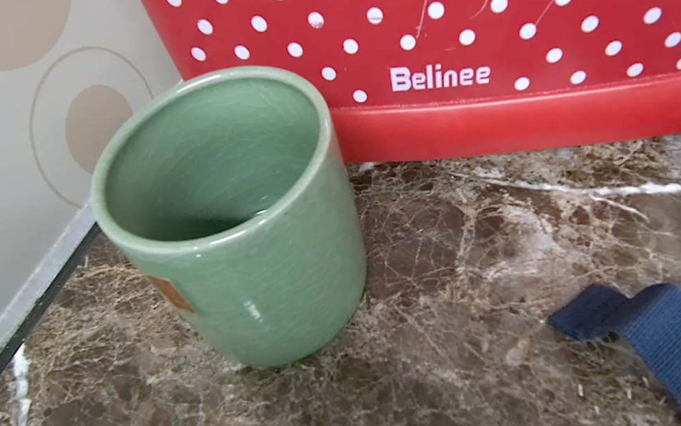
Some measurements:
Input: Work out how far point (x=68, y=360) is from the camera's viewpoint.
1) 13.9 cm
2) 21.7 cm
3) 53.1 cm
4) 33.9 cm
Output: 2)
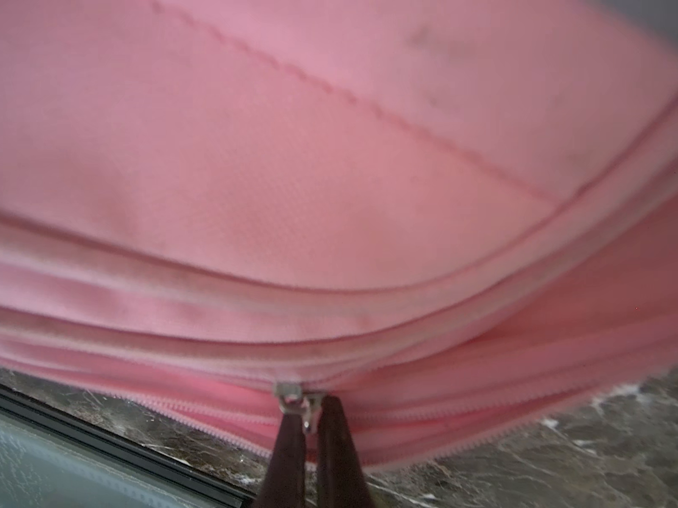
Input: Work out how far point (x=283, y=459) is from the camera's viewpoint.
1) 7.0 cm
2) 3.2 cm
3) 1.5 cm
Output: 1)
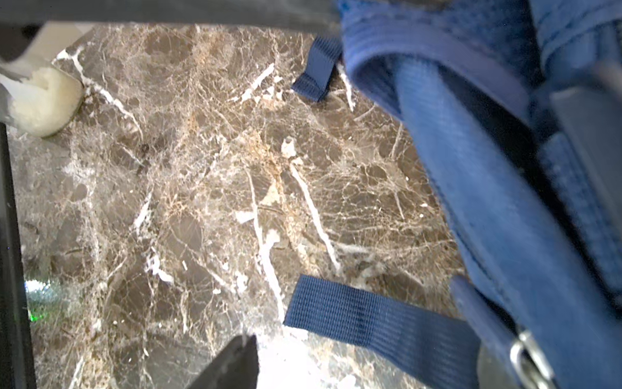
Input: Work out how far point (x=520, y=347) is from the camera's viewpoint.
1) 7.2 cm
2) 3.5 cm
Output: 1)
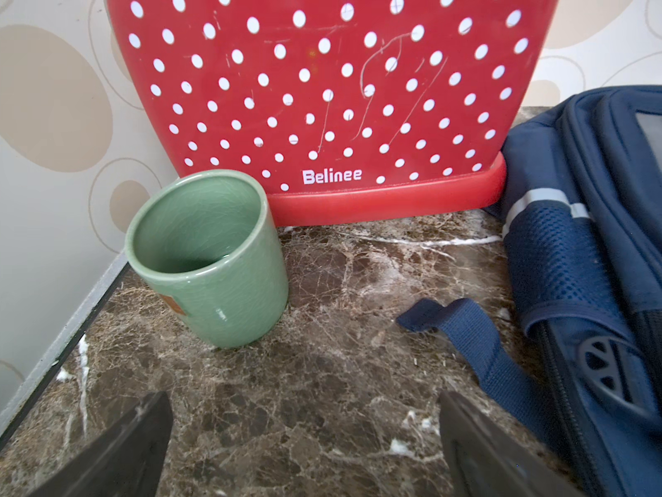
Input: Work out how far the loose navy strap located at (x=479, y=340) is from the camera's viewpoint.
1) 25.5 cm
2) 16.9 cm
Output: 2)
